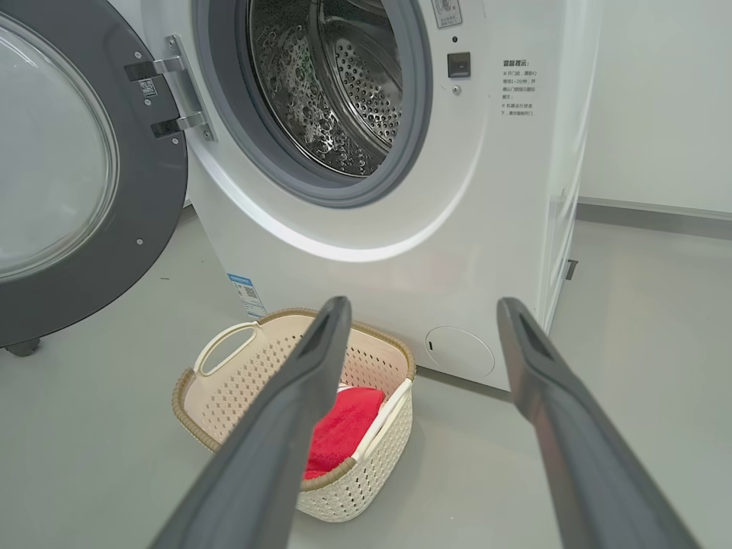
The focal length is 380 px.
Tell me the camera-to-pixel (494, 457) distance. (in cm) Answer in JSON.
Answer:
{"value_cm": 49.9}
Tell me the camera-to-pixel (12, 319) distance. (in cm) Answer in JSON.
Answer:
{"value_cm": 48.4}
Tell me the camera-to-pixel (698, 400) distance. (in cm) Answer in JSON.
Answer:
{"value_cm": 49.5}
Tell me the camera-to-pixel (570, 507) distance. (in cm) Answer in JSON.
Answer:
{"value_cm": 6.0}
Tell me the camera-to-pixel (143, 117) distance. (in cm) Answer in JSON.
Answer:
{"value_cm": 53.9}
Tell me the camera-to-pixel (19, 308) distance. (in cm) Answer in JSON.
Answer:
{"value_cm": 48.7}
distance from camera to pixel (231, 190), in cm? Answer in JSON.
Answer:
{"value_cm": 63.5}
